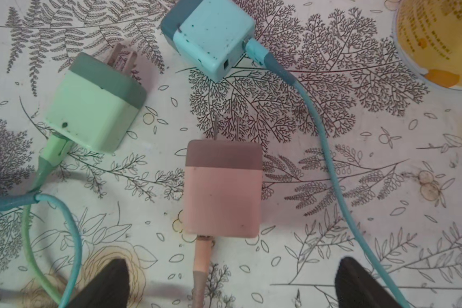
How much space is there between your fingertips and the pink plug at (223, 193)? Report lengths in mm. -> 50 mm
